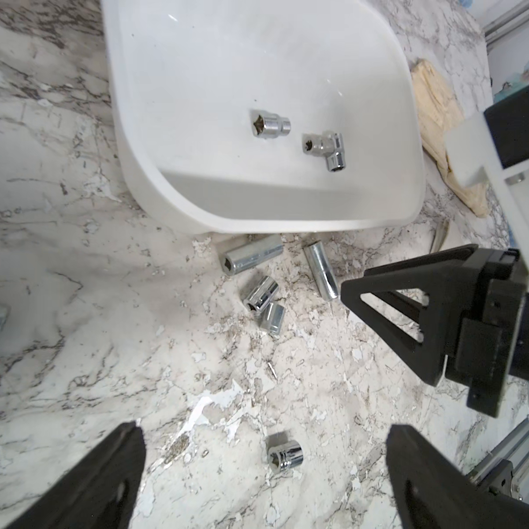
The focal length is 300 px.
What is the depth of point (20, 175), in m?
0.150
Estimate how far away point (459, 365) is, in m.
0.148
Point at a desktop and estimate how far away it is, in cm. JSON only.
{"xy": [43, 367], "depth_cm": 15.0}
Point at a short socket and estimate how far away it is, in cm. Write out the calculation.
Position in the image: (286, 457)
Endpoints: (269, 461), (302, 450)
Size in the image = sqrt((302 - 269)^2 + (461 - 450)^2) = 35 px
Real size ≈ 2.5 cm
Depth = focal length * real size / size in the image = 300 * 2.5 / 35 = 21.4 cm
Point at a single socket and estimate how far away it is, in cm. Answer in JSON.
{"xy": [270, 124], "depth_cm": 23.3}
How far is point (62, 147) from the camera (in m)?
0.162
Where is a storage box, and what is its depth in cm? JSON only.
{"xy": [203, 68], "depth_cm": 21.3}
